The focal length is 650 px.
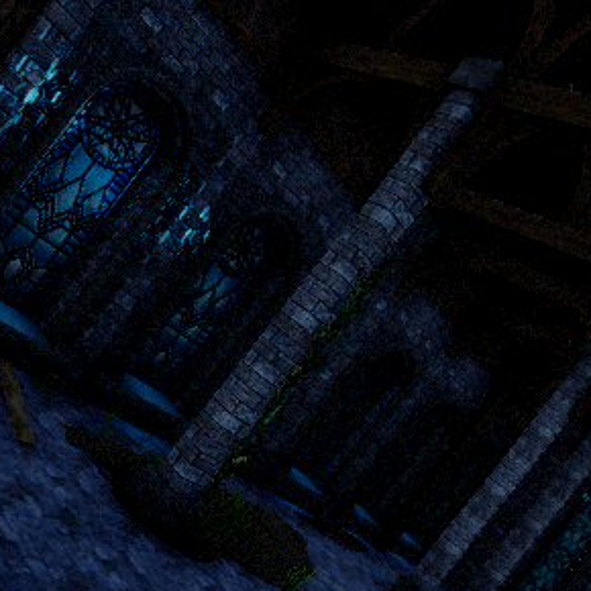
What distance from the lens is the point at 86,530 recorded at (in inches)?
256

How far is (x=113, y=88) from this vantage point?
10.3m

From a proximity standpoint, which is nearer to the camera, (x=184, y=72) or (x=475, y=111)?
(x=475, y=111)

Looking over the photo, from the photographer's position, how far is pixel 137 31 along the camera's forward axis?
32.1 ft

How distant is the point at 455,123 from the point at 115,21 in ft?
15.3

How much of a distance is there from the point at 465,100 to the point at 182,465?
224 inches

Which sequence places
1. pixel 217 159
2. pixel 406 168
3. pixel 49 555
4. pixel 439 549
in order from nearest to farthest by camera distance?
1. pixel 49 555
2. pixel 406 168
3. pixel 217 159
4. pixel 439 549

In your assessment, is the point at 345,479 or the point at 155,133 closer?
the point at 155,133

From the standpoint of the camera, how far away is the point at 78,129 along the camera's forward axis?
1016 centimetres

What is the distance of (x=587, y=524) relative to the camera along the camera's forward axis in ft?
63.7

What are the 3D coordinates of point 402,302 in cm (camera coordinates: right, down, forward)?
(246, 23, 1489)

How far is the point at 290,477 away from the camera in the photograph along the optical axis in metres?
14.4

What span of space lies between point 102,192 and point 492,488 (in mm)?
9582

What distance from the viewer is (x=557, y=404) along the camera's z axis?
13.7 m

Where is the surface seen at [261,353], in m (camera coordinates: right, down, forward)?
(-0.40, 0.77, 8.20)

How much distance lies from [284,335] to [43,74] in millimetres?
4558

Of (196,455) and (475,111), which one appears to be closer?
(196,455)

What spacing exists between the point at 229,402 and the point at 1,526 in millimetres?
3135

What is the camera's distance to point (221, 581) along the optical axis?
7580 millimetres

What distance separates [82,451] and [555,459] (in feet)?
55.9

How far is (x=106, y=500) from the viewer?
766 cm

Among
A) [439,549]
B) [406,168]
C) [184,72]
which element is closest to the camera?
[406,168]

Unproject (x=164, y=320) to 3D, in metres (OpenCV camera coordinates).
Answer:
(-2.17, 0.50, 11.20)
